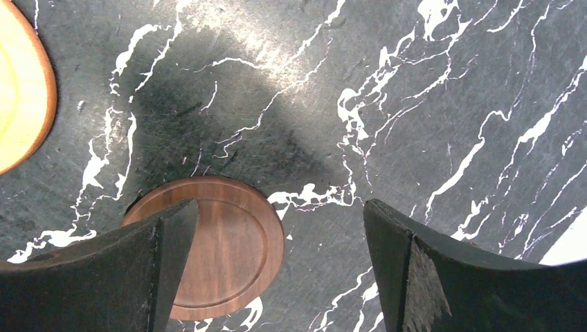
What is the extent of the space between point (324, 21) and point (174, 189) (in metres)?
0.111

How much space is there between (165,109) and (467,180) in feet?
0.646

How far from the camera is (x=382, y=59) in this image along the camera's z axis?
6.34 inches

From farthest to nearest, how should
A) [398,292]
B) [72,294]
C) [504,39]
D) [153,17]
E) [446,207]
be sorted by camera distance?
[446,207] > [504,39] > [153,17] > [398,292] > [72,294]

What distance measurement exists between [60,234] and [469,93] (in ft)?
0.785

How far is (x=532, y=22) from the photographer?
17.9 cm

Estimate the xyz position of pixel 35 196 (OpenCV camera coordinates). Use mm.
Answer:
(-119, 12, 137)

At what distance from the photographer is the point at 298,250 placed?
0.188 m

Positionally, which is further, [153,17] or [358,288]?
[358,288]

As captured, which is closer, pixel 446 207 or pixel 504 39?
pixel 504 39

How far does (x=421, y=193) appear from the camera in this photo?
0.656 feet

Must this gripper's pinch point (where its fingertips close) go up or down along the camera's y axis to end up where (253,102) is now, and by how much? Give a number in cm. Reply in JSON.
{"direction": "up", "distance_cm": 5.1}

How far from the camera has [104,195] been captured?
5.71 inches

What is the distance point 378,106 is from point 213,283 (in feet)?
0.449

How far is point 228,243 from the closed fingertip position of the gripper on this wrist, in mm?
40

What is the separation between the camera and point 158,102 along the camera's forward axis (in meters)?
0.138

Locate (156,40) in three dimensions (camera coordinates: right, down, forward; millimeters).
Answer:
(-60, -56, 130)

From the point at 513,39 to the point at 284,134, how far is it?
0.498 feet

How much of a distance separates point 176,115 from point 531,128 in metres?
0.232

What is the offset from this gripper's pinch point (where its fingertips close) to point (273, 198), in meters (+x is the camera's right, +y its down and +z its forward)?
(-0.004, -0.001, 0.022)

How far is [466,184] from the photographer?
0.685 feet

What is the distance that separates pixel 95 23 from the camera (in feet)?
0.399

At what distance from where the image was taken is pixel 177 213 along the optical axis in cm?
12.4

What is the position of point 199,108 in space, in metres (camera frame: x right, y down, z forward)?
(-0.046, -0.029, 0.144)

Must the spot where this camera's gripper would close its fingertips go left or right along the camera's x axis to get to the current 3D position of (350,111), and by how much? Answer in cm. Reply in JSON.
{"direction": "right", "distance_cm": 3.9}

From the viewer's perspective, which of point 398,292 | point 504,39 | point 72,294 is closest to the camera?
point 72,294
